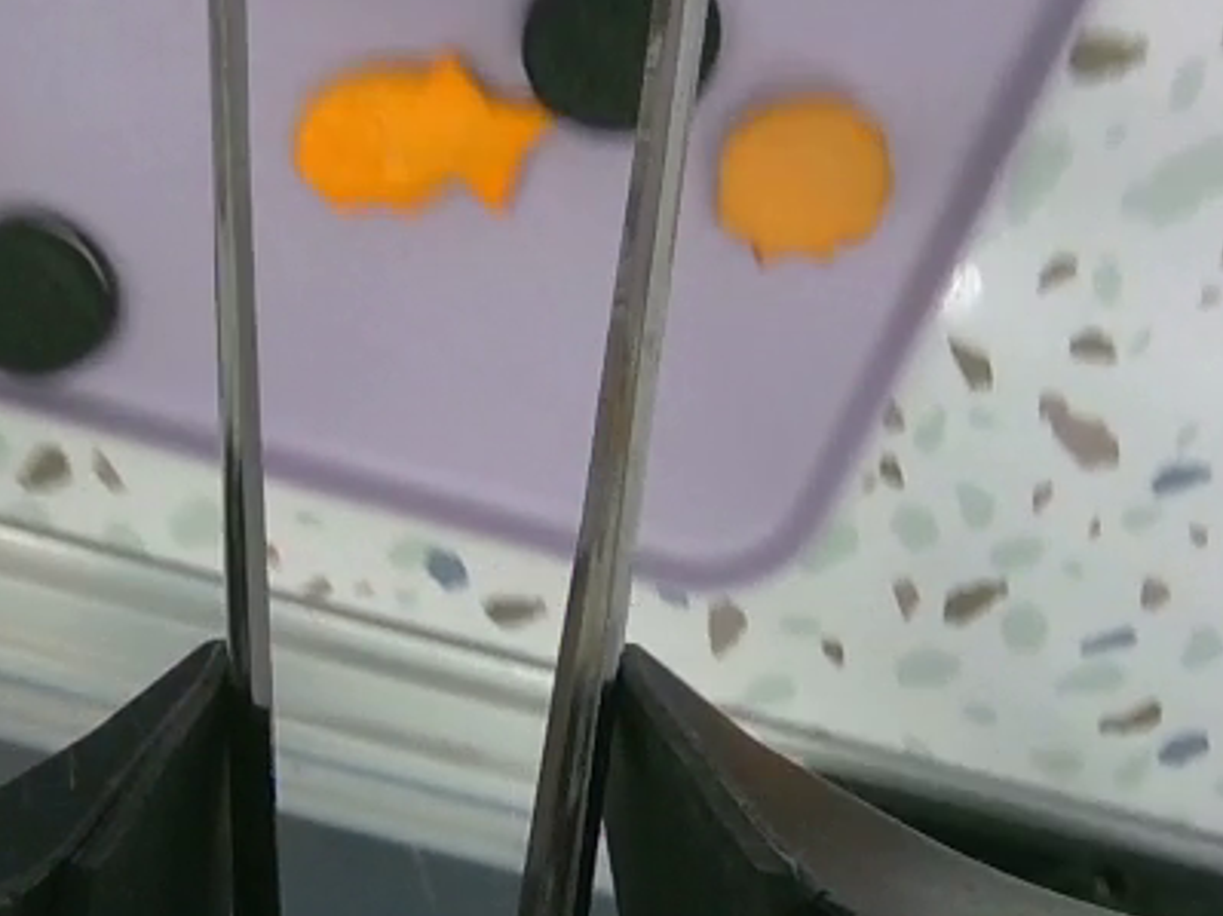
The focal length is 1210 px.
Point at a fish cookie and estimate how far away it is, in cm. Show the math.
Pixel: (418, 136)
Opposite edges: (295, 133), (547, 133)
Apparent size = 547 - 295 = 252 px
Real size: about 6.2 cm
Distance = focal length * real size / apparent size = 1210 * 6.2 / 252 = 29.8 cm
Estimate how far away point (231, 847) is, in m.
0.13
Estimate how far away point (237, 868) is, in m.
0.14
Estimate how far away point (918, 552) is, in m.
0.36
